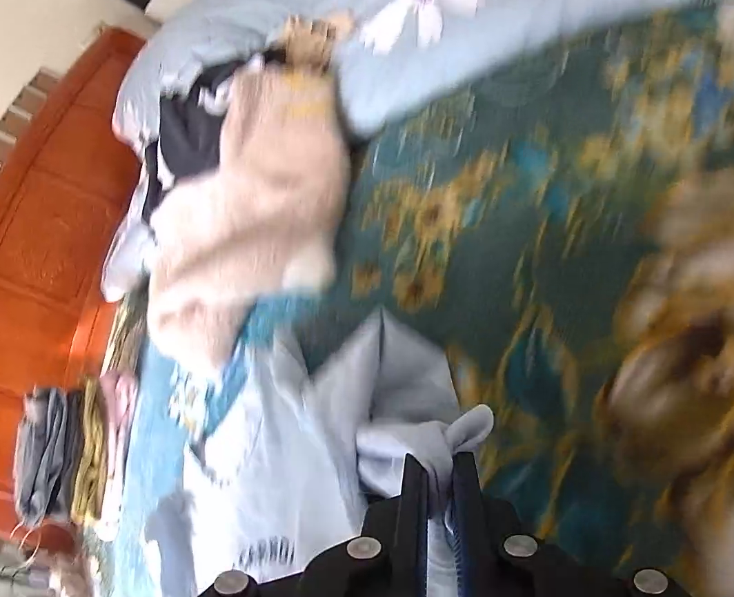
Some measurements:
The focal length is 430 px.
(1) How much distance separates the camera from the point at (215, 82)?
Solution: approx. 47.1 centimeters
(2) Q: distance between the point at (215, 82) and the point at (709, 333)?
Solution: approx. 56.0 centimeters
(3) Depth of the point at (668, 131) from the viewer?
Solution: approx. 17.4 centimeters
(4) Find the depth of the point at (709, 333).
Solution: approx. 12.9 centimeters
